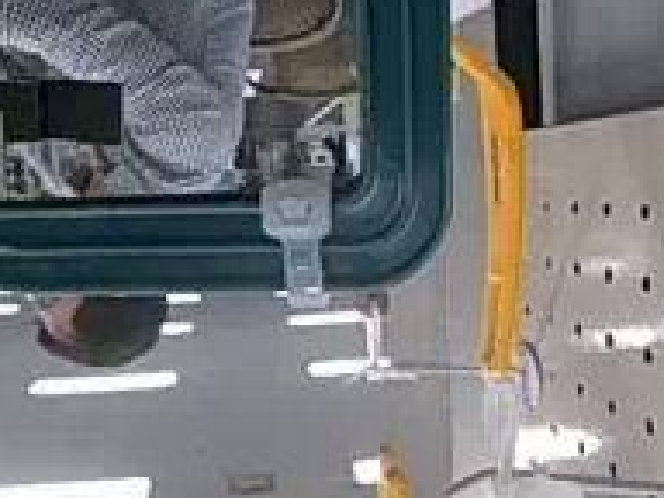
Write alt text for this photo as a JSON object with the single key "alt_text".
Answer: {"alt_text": "A rounded teal frame with a translucent clip, a person's patterned clothing beyond it, and a curved yellow-orange strip near a panel dotted with holes."}
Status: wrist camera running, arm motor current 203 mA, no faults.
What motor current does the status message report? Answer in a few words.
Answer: 203 mA
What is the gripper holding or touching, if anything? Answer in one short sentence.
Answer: No gripper can be clearly seen holding or touching anything.
From where the camera sits, does the surface at x=530, y=74 lie nearer than the patterned shirt at x=157, y=39?
Answer: yes
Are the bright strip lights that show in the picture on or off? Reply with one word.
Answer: On
